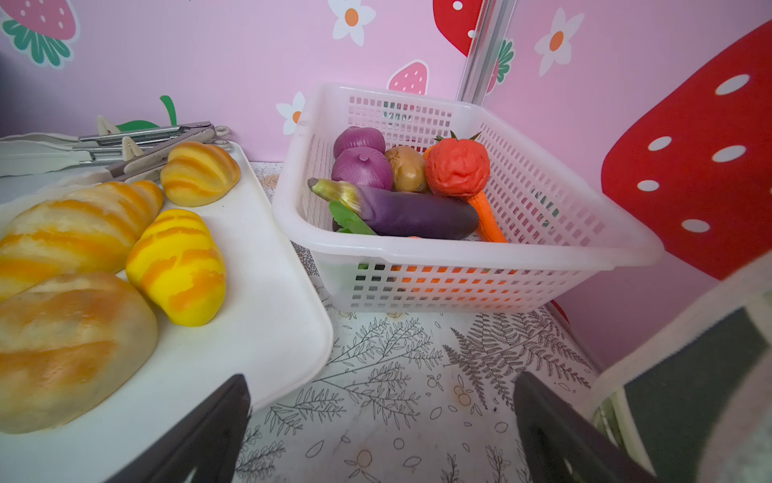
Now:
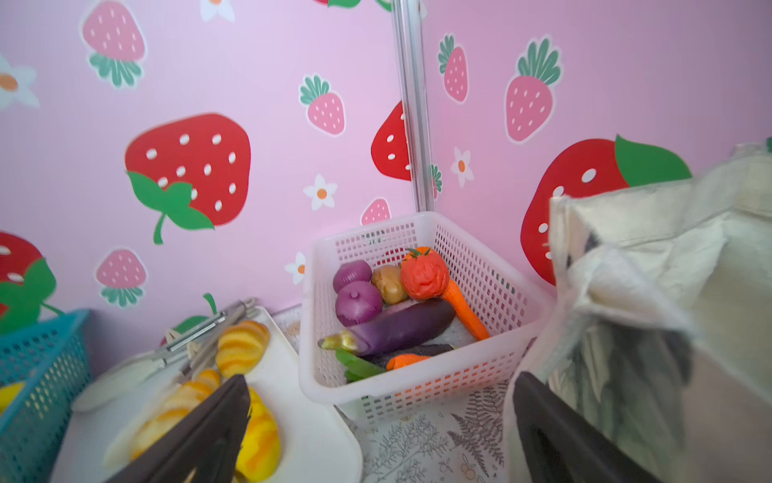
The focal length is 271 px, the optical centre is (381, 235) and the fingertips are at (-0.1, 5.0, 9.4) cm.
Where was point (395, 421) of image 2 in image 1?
[380, 314]
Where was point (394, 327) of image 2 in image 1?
[410, 208]
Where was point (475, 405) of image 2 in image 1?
[482, 328]
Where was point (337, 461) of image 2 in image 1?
[298, 330]
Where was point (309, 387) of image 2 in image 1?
[288, 219]
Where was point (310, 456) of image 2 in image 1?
[263, 314]
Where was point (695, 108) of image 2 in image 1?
out of view
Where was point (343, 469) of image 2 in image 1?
[304, 341]
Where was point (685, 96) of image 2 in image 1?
out of view
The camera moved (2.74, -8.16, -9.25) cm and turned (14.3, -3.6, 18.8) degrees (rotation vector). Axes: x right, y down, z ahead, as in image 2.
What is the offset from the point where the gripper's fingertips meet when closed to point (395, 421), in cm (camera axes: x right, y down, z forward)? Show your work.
In image 1: (380, 314)
Lens distortion: small
Without the rotation = (380, 314) rotated by (-14.3, 3.6, -18.8) degrees = (438, 387)
Shift in x = 438 − 395 = 43 px
Pixels from centre = 438 − 381 = 57 px
Depth = (focal length × move right − pixels from centre × move ahead) ÷ shift = (271 × 2.74 − 57 × (-9.25)) ÷ 43 = (742.54 − (-527.25)) ÷ 43 = 1269.79 ÷ 43 = 29.5 cm
Right of the camera ≈ 1.5 cm
Down from the camera ≈ 19.0 cm
Offset = (right, down, depth) − fingertips = (1.5, 19.0, 29.5) − (-0.1, 5.0, 9.4) = (1.6, 14.0, 20.1) cm
If I closed now, would that point be between the fingertips? no
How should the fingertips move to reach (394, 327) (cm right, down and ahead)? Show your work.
In image 1: (410, 208)
Lens distortion: small, but non-square pixels can throw off triangulation
Depth by eye ≈ 34.4 cm
Right of the camera ≈ 1.7 cm
Down from the camera ≈ 11.0 cm
Offset = (right, down, depth) − fingertips = (1.7, 11.0, 34.4) − (-0.1, 5.0, 9.4) = (1.8, 6.0, 25.0) cm
If I closed now, would that point be between the fingertips? no
